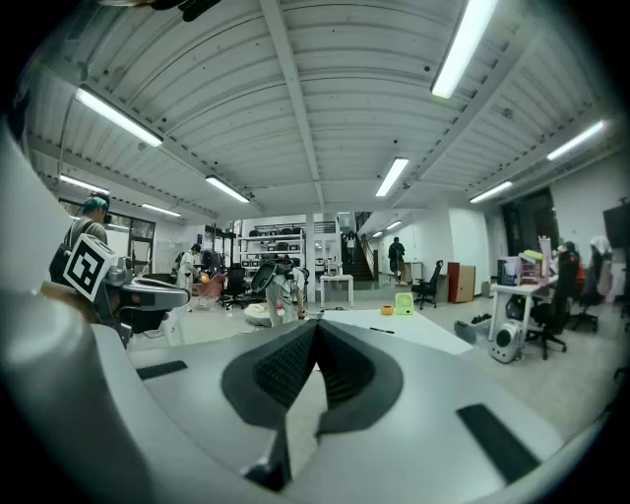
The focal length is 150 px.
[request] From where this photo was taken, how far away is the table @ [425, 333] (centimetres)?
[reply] The table @ [425, 333] sits about 62.7 cm away.
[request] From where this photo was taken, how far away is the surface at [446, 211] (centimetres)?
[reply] The surface at [446, 211] sits about 296.7 cm away.
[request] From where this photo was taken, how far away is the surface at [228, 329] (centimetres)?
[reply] The surface at [228, 329] sits about 213.0 cm away.
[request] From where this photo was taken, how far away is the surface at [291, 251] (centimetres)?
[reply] The surface at [291, 251] sits about 379.8 cm away.
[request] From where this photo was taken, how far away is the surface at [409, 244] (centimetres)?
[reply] The surface at [409, 244] sits about 449.4 cm away.
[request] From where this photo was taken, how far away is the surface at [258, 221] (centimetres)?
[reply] The surface at [258, 221] sits about 461.8 cm away.
